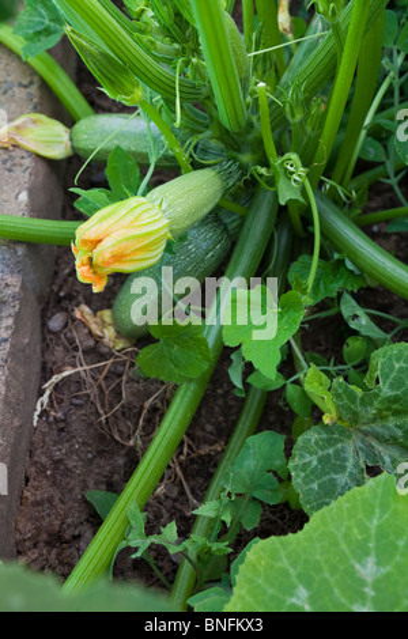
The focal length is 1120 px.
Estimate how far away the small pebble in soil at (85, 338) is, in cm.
96.9
